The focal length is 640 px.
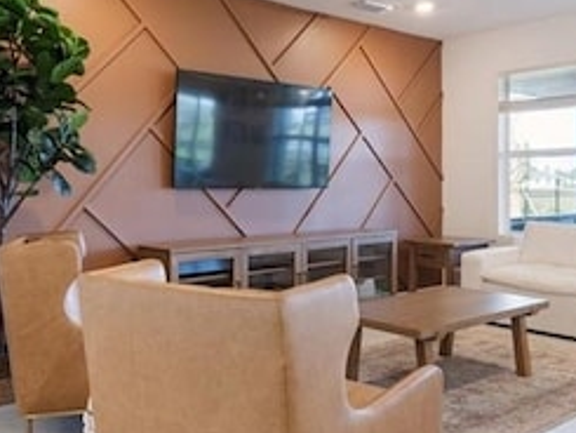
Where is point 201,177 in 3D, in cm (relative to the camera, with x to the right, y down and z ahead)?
(-62, -29, 468)

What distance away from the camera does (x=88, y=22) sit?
164 inches

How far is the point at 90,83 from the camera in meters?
4.18

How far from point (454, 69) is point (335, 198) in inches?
79.2

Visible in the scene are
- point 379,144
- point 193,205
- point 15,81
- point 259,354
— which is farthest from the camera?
point 379,144

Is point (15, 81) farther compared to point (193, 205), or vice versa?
point (193, 205)

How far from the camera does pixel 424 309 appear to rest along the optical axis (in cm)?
360

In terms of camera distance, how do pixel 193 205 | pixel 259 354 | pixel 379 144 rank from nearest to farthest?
pixel 259 354 < pixel 193 205 < pixel 379 144

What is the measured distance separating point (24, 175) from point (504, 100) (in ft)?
14.7

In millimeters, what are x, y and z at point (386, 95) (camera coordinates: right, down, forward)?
(970, -1175, 6069)

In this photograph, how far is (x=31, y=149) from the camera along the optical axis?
11.1ft

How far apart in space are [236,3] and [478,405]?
341cm

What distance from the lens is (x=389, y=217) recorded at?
6142mm

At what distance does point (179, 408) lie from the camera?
166 centimetres

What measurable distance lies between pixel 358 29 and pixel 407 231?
2018mm

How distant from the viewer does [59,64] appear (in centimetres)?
334

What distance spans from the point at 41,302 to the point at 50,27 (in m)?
1.53

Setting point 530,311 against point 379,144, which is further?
point 379,144

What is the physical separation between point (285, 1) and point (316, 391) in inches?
166

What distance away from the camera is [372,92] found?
594 cm

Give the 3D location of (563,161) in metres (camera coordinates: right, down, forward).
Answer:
(2.54, -0.51, 5.74)

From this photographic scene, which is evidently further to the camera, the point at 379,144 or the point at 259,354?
the point at 379,144

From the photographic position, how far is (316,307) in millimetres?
1526
